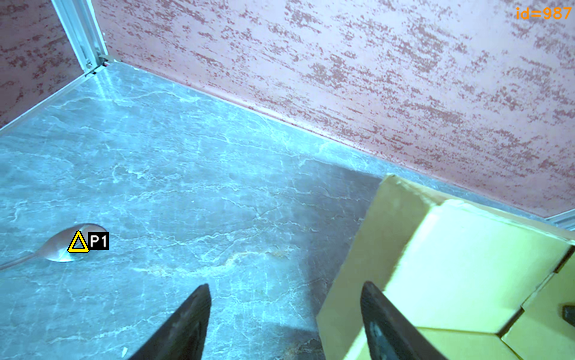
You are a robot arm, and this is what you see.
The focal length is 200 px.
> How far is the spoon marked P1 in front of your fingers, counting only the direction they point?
The approach depth from the fingertips to the spoon marked P1 is about 10.2 cm.
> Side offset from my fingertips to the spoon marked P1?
The left/right gap between the gripper fingers and the spoon marked P1 measures 21.3 cm to the left.
